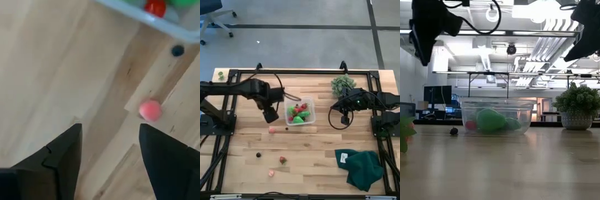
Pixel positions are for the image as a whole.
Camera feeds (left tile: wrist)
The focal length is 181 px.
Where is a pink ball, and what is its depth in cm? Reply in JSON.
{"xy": [150, 109], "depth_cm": 25.6}
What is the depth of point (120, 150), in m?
0.289
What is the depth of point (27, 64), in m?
0.253
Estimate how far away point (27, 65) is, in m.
0.254
